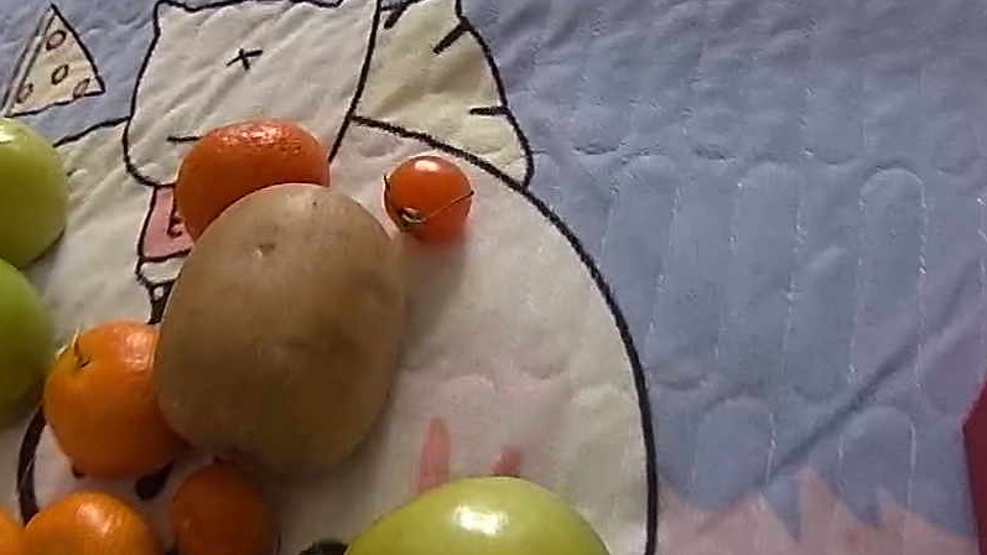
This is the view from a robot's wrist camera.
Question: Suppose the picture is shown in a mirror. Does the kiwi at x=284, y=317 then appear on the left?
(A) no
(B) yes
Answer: A

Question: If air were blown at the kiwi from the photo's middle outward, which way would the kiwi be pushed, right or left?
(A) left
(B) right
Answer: A

